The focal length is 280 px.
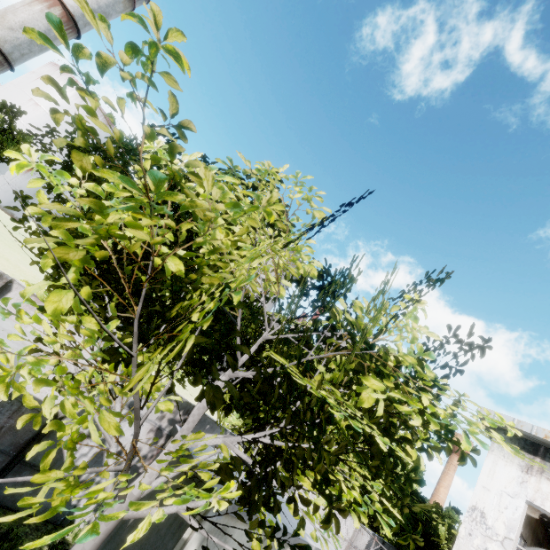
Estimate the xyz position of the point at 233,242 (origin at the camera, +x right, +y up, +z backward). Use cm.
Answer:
(-28, 22, -192)

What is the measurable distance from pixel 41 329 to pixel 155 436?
4.13 metres

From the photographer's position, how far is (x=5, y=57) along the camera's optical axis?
37595mm

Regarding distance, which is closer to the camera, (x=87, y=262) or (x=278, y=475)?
(x=87, y=262)

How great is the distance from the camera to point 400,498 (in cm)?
1654

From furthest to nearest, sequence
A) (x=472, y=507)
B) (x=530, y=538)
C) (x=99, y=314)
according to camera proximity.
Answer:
(x=530, y=538) → (x=472, y=507) → (x=99, y=314)

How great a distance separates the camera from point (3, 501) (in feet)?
20.7

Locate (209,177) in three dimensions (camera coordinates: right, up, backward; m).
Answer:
(-0.32, 0.48, -1.39)

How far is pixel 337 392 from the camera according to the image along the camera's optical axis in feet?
11.7

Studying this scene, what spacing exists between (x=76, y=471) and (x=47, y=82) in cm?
279

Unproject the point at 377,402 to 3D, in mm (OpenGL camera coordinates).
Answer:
(1218, -1508, -3367)

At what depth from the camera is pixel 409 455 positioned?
10.0 feet

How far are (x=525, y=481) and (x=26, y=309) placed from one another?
51.0 ft

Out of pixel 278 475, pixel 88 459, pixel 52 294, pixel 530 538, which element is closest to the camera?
pixel 52 294

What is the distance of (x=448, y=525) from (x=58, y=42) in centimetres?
7837

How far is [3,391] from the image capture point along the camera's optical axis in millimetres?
1578

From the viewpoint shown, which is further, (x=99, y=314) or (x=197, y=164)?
(x=99, y=314)

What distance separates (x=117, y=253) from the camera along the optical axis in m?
4.27

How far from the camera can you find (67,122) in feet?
30.3

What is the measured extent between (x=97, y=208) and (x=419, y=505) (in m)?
4.41

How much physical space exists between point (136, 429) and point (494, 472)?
13.0 metres

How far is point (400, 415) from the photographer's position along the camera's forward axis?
3.19 metres

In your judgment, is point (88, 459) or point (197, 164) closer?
point (197, 164)
